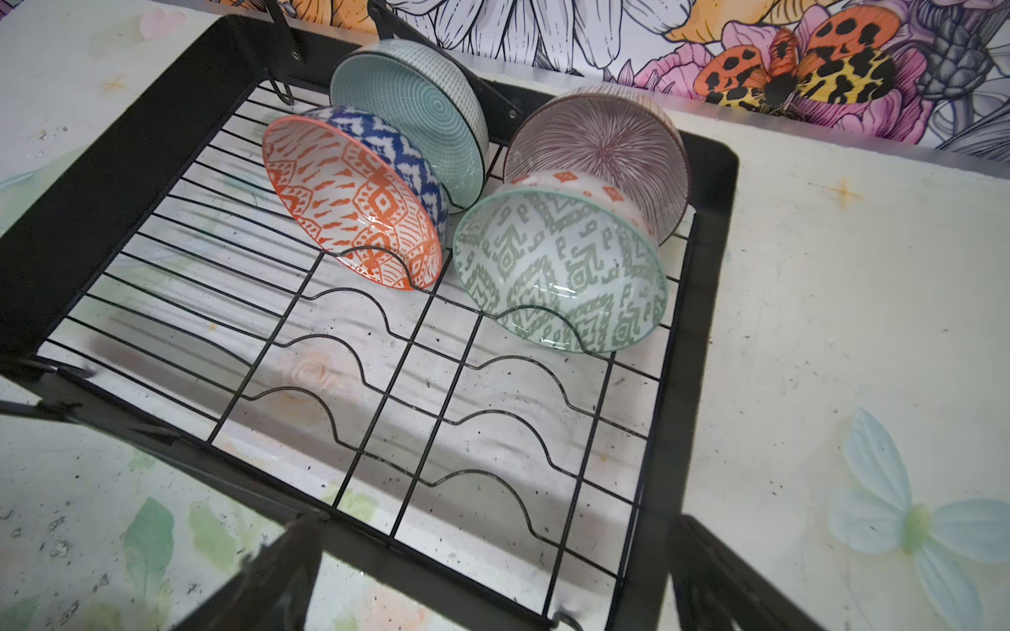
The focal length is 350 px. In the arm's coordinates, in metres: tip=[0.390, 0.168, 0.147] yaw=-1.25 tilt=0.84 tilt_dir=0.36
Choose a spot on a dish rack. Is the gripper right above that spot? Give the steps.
Dish rack: pixel (352, 401)
Where the gripper would land: (501, 505)
Offset right in the image: about -0.101 m
Offset up in the image: about 0.061 m
Image right, in the arm's axes = (cos(yaw), sin(yaw)) = (cos(-1.25), sin(-1.25)) = (0.315, -0.949)
Image up, in the arm's axes = (-sin(yaw), cos(yaw)) = (0.949, 0.315)
Move = offset right * image right + offset up * image up = -0.101 * (0.315, -0.949) + 0.061 * (0.949, 0.315) = (0.026, 0.115) m
Target = tip + move = (0.390, 0.168) + (0.026, 0.115) = (0.416, 0.283) m
Distance to move = sqrt(0.026^2 + 0.115^2) = 0.118 m
Lined up (within 0.02 m)? 0.118 >= 0.02, so no
